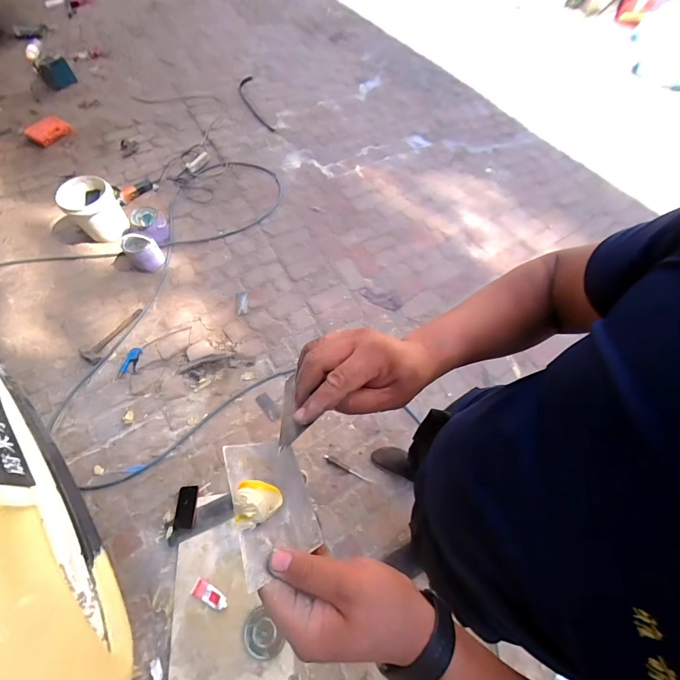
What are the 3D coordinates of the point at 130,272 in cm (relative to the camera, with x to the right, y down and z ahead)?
(-111.5, -35.8, 179.0)

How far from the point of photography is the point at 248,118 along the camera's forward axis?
95.21 inches

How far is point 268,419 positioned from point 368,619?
129.9 cm

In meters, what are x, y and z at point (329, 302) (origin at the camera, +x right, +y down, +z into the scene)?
(-0.056, -0.195, 1.739)

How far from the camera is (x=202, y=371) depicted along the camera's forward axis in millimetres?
1567

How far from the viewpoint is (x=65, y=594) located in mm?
823

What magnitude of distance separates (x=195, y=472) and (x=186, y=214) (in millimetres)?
1491

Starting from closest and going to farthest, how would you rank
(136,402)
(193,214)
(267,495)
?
(267,495), (136,402), (193,214)

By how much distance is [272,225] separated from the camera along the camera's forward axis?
1.937 meters

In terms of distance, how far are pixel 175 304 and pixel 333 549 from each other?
1.346m

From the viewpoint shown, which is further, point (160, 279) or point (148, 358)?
point (160, 279)

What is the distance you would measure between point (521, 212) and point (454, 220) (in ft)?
1.518

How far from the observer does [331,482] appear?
4.556 ft

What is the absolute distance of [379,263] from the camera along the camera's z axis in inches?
74.28

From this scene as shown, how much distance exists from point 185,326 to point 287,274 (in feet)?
1.885

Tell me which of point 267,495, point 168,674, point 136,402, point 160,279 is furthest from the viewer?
point 160,279

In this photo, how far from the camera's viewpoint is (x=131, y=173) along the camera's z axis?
2084 millimetres

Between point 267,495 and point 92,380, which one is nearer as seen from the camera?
point 267,495

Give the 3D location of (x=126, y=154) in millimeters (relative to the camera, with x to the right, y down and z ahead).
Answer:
(-1396, -1213, 2201)

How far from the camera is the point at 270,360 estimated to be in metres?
1.603

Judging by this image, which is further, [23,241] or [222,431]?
[23,241]

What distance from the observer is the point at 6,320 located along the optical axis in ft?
5.384

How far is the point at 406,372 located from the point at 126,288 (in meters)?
1.854
